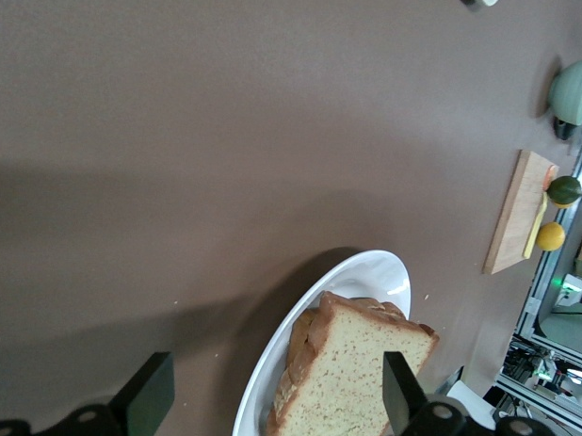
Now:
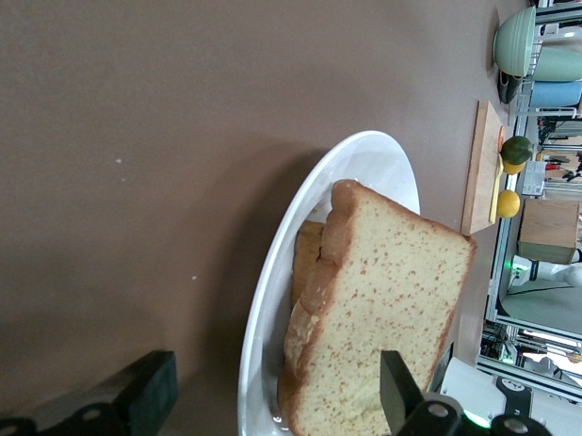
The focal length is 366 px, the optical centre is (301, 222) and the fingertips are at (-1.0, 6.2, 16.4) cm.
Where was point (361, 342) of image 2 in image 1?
[327, 404]
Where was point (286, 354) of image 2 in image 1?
[274, 404]
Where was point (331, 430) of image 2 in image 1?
out of view
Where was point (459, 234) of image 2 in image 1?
[422, 330]
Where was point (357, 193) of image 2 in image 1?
[335, 308]
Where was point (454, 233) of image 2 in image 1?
[418, 330]
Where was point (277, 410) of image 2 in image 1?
out of view
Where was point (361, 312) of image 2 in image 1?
[329, 385]
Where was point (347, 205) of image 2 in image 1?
[327, 315]
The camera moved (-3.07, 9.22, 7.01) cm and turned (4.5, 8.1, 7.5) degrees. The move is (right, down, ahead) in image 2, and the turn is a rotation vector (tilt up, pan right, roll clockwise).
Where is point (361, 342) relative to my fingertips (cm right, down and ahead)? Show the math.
In image 1: (327, 404)
Lens distortion: small
Without the rotation = (327, 404) rotated by (-4.5, -8.1, -7.5) degrees = (302, 439)
Shift in y = 439 - 342 = 97 px
Pixels from centre = 439 - 222 = 217 px
Depth = (focal length * move down - pixels from centre * move ahead) / shift = (366 * 9.22 - 217 * 7.01) / 97 = (3374.52 - 1521.17) / 97 = 1853.35 / 97 = 19.1 cm
Right of the camera = (x - centre x) * depth / focal length = (361 - 301) * 19.1 / 366 = 3.1 cm
Down from the camera = (y - centre y) * depth / focal length = (342 - 222) * 19.1 / 366 = 6.3 cm
From the fingertips = (right, down, depth) - fingertips = (3.1, 6.3, 19.1) - (-1.0, 6.2, 16.4) = (4.1, 0.1, 2.7) cm
Between the fingers? no
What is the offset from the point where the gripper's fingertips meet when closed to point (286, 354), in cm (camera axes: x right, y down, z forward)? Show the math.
In image 1: (274, 404)
Lens distortion: small
Without the rotation = (274, 404) rotated by (-4.5, -8.1, -7.5) degrees = (247, 450)
Shift in y = 450 - 354 = 96 px
Pixels from centre = 450 - 222 = 228 px
Depth = (focal length * move down - pixels from centre * move ahead) / shift = (366 * 9.22 - 228 * 7.01) / 96 = (3374.52 - 1598.28) / 96 = 1776.24 / 96 = 18.5 cm
Right of the camera = (x - centre x) * depth / focal length = (286 - 301) * 18.5 / 366 = -0.8 cm
Down from the camera = (y - centre y) * depth / focal length = (354 - 222) * 18.5 / 366 = 6.7 cm
From the fingertips = (right, down, depth) - fingertips = (-0.8, 6.7, 18.5) - (-1.0, 6.2, 16.4) = (0.2, 0.5, 2.1) cm
Between the fingers? no
